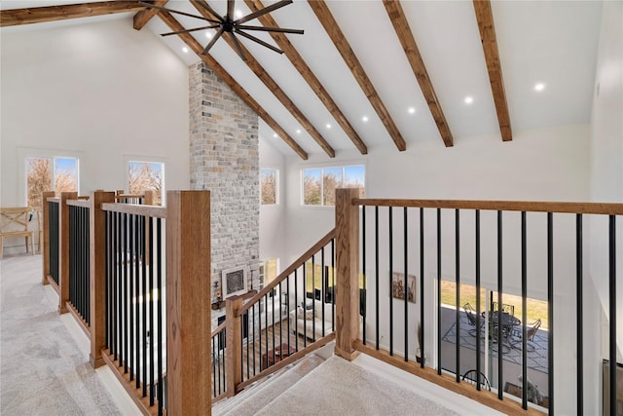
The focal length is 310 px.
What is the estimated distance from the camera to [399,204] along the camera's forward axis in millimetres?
1874

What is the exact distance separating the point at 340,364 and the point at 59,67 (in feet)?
21.5

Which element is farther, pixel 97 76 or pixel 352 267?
pixel 97 76

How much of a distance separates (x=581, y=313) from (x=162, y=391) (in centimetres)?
191

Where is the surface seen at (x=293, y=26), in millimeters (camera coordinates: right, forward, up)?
(-295, 5004, 2962)

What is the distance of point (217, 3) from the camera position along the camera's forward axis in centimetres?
516

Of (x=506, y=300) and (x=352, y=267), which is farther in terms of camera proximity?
(x=506, y=300)

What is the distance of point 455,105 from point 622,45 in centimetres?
317

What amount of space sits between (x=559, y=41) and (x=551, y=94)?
0.91 metres

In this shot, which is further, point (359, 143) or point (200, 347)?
point (359, 143)

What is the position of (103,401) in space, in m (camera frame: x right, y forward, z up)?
(-1.07, 1.58, -1.00)

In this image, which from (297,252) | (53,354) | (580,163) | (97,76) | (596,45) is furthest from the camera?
(297,252)

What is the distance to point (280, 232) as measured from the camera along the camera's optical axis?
9445 millimetres

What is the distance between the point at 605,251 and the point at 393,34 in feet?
12.1

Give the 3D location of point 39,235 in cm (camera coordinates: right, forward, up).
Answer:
(-452, 508, -45)

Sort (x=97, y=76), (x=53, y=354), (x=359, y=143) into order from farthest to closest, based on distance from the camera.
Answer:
(x=359, y=143) > (x=97, y=76) > (x=53, y=354)

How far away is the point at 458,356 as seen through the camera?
1.71m

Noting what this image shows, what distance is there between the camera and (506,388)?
4.84m

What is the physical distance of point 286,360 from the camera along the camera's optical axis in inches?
100

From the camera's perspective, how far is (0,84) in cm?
470

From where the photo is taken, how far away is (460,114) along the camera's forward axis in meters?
5.45

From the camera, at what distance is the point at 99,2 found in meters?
5.00

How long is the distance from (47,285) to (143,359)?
274 centimetres
